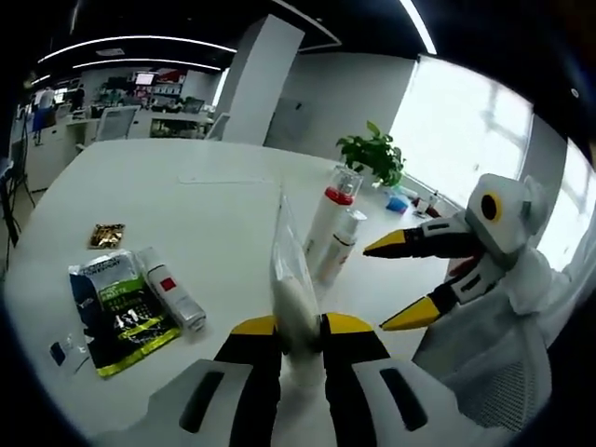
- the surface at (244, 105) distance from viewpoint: 243.8 cm
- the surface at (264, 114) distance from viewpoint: 271.4 cm
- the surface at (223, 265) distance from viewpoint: 26.4 cm
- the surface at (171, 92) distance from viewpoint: 379.5 cm
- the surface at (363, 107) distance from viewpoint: 241.6 cm
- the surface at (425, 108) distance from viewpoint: 185.9 cm
